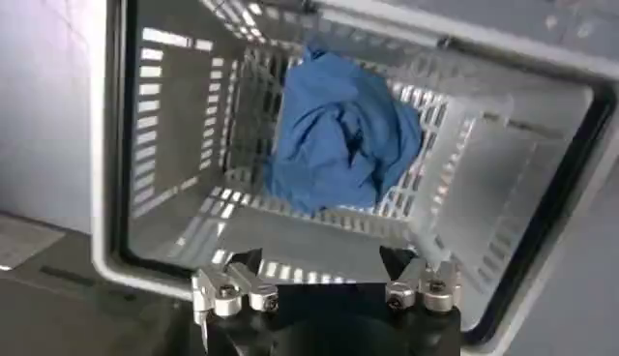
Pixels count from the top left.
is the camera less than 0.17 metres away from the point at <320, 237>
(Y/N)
N.
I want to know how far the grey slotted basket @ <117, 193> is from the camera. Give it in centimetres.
Around 28.7 centimetres.
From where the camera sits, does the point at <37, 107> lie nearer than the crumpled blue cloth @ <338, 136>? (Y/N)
N.
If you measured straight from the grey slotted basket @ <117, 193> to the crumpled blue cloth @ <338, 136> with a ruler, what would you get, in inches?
Around 8.9 inches.
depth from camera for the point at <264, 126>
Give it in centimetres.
Around 44.7 centimetres.
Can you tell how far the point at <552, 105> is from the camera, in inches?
Around 10.8 inches.
